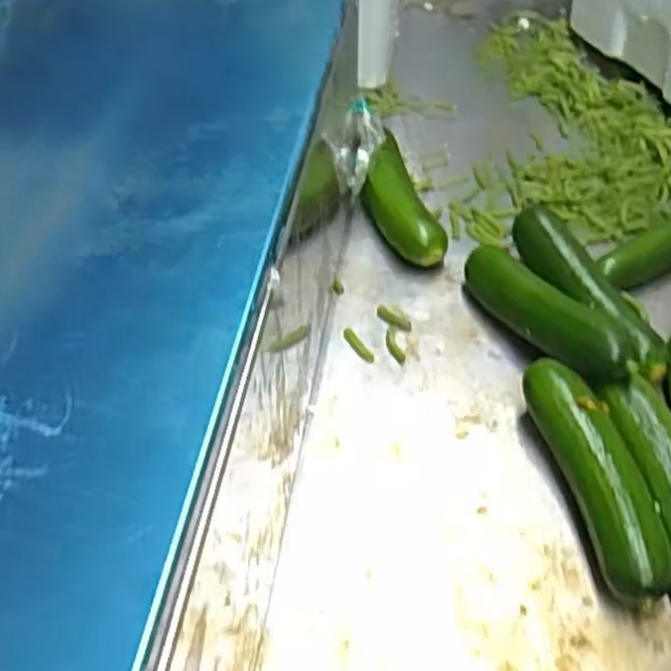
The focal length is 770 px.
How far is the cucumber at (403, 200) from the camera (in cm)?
51.7
